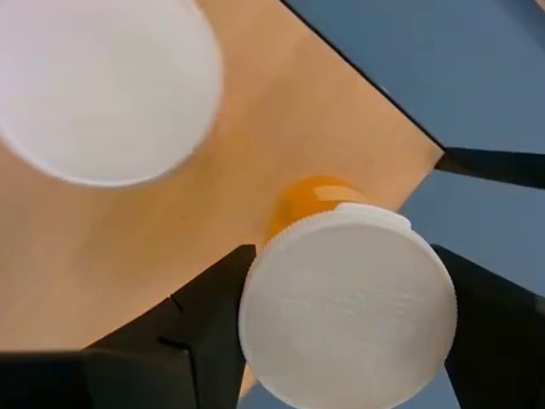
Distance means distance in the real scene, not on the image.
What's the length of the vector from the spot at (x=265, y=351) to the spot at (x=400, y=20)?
16.9 centimetres.
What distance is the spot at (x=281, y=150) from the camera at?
15.3 centimetres.
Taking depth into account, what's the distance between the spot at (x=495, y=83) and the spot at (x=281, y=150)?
12.4 centimetres.
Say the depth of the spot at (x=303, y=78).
14.9 centimetres.
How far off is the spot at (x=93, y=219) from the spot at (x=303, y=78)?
9.1 centimetres.
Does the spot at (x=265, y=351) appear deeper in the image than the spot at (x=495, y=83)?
No.
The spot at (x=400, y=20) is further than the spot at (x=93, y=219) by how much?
3.5 centimetres.
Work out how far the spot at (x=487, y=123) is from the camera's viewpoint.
19.8 centimetres.
